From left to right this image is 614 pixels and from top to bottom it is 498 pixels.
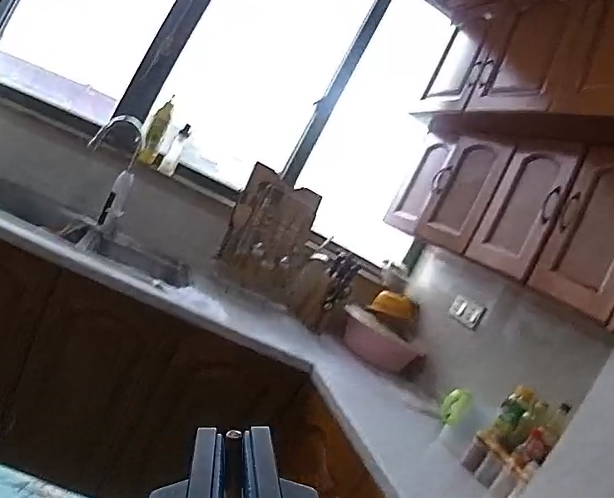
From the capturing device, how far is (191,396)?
130.8 cm

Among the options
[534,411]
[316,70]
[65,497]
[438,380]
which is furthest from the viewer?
[316,70]

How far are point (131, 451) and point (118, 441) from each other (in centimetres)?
5.0

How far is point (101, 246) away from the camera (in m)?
1.439

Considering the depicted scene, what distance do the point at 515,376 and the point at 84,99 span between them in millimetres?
1788

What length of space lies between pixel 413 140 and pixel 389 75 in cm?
30.1

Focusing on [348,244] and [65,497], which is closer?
[65,497]

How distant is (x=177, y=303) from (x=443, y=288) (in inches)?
45.13

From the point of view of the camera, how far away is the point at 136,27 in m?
1.775

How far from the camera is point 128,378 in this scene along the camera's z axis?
1.250 meters

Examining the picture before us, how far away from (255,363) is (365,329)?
1.789 feet

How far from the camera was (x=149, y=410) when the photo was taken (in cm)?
128.3

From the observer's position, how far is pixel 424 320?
199.5 centimetres

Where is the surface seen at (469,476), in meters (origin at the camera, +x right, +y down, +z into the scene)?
(0.409, 0.531, 1.105)

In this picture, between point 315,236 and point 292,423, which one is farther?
point 315,236

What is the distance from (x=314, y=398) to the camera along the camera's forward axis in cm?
130.0

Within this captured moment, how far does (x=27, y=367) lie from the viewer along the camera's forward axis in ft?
3.817

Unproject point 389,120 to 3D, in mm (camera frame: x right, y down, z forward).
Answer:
(361, -549, 2132)

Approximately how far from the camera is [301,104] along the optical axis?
2019 millimetres

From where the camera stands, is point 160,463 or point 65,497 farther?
point 160,463

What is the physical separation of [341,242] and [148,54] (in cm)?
108.7

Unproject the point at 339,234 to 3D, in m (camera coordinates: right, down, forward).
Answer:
(0.135, -0.063, 2.147)

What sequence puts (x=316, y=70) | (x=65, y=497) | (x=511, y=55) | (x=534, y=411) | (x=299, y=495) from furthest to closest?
(x=316, y=70), (x=511, y=55), (x=534, y=411), (x=65, y=497), (x=299, y=495)
